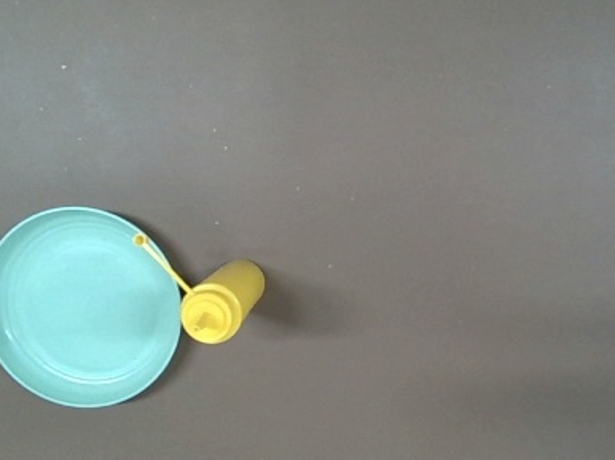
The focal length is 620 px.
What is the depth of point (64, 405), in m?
0.602
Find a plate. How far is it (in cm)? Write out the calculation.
Location: (78, 307)
Edges: (20, 223), (135, 395)
Span in the image = √((135 - 20)² + (395 - 223)²) = 207 px
Actual span ≈ 19.8 cm
Depth = focal length × actual span / span in the image = 620 × 19.8 / 207 = 59.3 cm
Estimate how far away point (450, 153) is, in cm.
59.0
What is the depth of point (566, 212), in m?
0.596
